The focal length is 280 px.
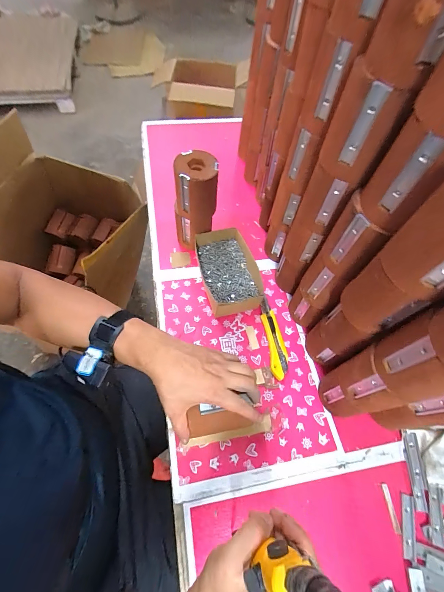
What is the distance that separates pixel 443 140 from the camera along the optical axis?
22.3 centimetres

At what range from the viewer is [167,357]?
36.7 cm

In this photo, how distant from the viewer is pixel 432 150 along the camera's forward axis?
0.234 m

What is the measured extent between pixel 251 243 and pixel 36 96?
1.912m

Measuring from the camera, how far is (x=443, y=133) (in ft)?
0.722

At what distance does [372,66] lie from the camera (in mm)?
260

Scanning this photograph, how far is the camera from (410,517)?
416 mm

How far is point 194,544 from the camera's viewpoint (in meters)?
0.384

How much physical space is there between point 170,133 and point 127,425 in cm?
80.9

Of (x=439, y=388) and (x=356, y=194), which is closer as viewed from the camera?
(x=439, y=388)

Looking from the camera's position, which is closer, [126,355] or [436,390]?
[436,390]

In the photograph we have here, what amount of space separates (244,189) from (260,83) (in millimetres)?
230

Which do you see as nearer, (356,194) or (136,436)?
(356,194)

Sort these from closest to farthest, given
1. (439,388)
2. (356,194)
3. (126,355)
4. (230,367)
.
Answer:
(439,388) → (356,194) → (126,355) → (230,367)

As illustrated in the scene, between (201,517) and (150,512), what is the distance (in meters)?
0.133

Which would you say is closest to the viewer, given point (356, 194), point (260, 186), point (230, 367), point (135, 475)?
point (356, 194)

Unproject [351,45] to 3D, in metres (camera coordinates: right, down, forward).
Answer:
(0.138, -0.269, 0.296)

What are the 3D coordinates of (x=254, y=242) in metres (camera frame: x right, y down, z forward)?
(0.079, -0.128, 0.661)

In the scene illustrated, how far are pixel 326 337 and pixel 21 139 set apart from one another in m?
0.896

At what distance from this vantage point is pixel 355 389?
38.3cm

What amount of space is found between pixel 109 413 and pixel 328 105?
1.847 ft

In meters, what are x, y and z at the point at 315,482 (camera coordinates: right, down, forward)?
(0.149, 0.296, 0.437)

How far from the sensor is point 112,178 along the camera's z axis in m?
0.865
